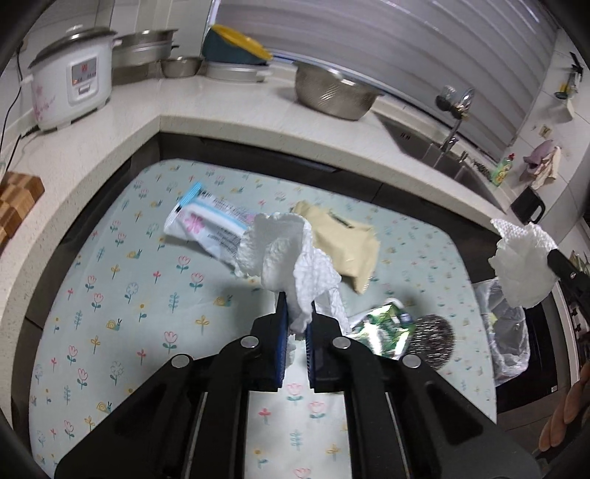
Taking 1.2m as the threshold, is the spot at (x=271, y=88) beyond it from the camera?
a) Yes
b) No
b
distance camera the spot at (x=151, y=138)
a) 0.220m
b) 0.360m
b
Which one is closer to the lens, the spot at (x=445, y=243) or the spot at (x=200, y=194), in this image?
a) the spot at (x=445, y=243)
b) the spot at (x=200, y=194)
b
How far apart, point to point, are the spot at (x=179, y=175) and the spot at (x=151, y=138)?
a) 0.447m
b) 0.127m
c) 0.238m
d) 0.837m
b
What is the depth value of the spot at (x=439, y=104)?
a) 1.272m
b) 0.842m
c) 0.557m
c
